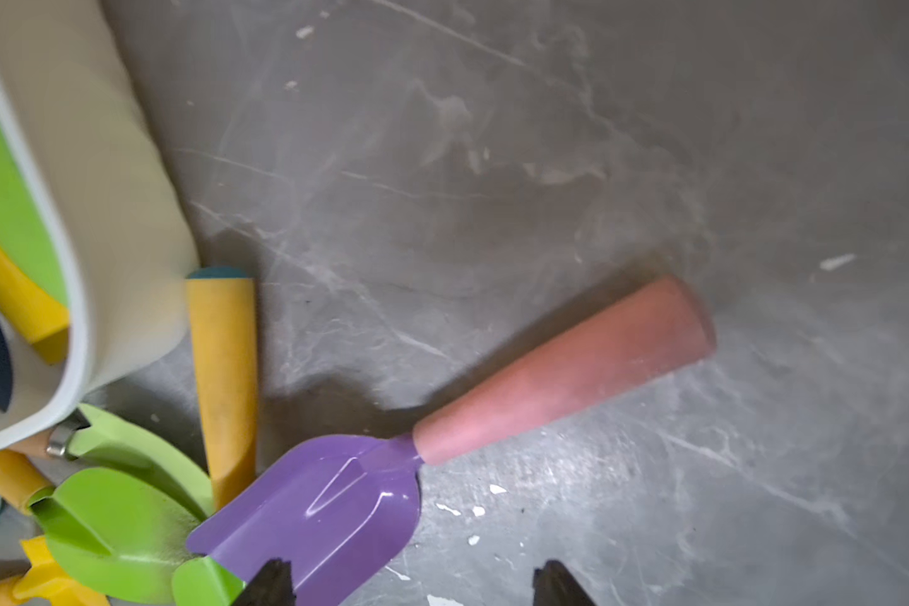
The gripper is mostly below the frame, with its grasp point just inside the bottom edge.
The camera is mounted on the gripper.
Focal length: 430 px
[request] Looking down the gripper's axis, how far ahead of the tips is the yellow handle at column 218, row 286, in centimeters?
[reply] 9.2 cm forward.
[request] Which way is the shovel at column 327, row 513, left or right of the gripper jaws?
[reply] I'm going with left.
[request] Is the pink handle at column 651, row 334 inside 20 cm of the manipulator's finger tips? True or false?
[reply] True.
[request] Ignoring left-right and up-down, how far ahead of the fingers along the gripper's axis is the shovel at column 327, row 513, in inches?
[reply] 2.6 in more.
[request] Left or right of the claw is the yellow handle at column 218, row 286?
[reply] For the yellow handle at column 218, row 286, it's left.
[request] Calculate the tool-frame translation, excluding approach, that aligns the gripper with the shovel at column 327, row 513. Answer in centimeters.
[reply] The alignment correction needed for the shovel at column 327, row 513 in the gripper's frame is 3.3 cm left and 5.1 cm down.
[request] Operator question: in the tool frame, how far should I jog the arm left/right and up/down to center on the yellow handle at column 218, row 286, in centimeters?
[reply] It's 7.3 cm left and 3.2 cm up in the gripper's frame.
